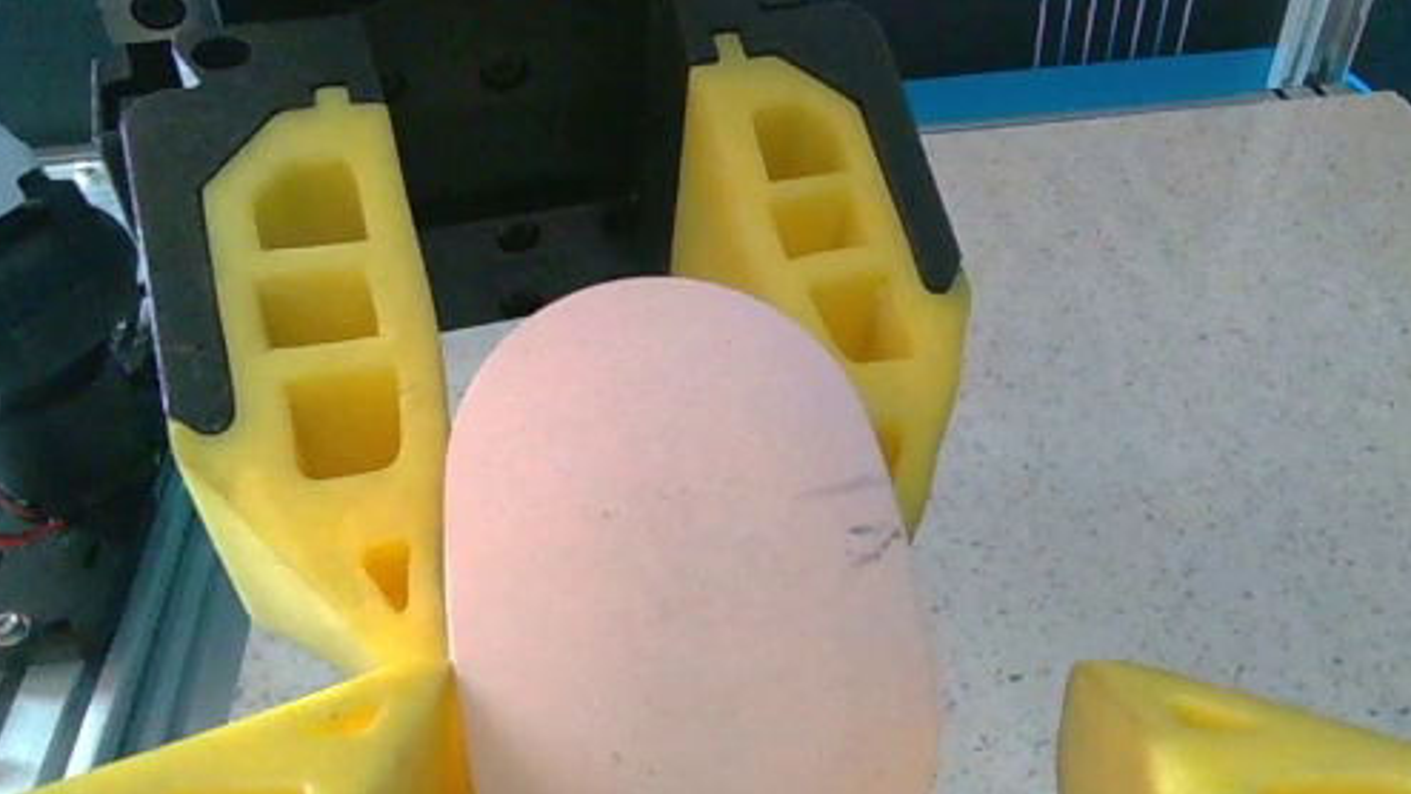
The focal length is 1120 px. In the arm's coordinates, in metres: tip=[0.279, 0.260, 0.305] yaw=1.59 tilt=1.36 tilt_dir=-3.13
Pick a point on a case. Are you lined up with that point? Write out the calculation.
Case: at (684, 638)
Spot straight below the gripper: (774, 721)
Gap right in the image: about -0.007 m
Gap up in the image: about 0.001 m
Image right, in the arm's axes = (cos(yaw), sin(yaw)) = (cos(1.59), sin(1.59)) = (-0.019, 1.000)
Image up, in the arm's axes = (-sin(yaw), cos(yaw)) = (-1.000, -0.019)
Move = gap right * image right + gap up * image up = -0.007 * (-0.019, 1.000) + 0.001 * (-1.000, -0.019) = (-0.001, -0.007) m
New position = tip + move = (0.279, 0.260) + (-0.001, -0.007) = (0.278, 0.253) m
Distance to move = sqrt((-0.001)^2 + (-0.007)^2) = 0.007 m
Lined up (within 0.02 m)? 0.007 < 0.02, so yes
